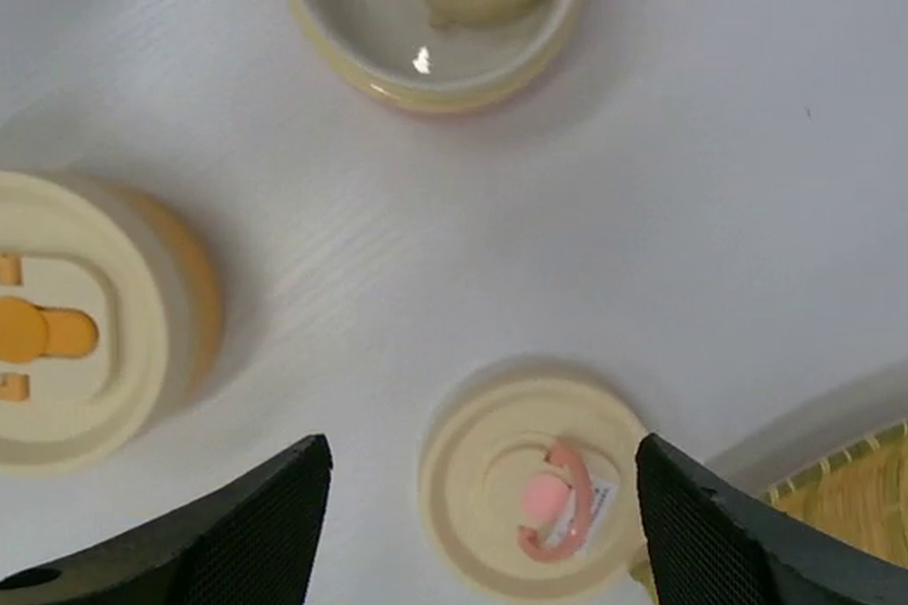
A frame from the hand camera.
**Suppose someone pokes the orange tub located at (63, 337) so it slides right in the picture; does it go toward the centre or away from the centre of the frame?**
Toward the centre

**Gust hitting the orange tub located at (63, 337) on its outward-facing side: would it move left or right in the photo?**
Right

